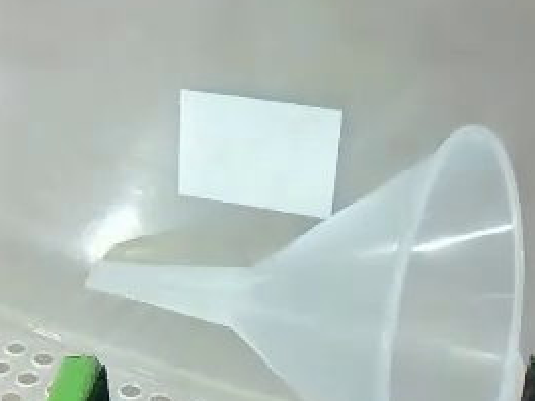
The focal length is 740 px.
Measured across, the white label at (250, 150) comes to 34 mm.
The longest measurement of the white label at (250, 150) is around 50 mm.
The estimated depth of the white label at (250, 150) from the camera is 228 mm.
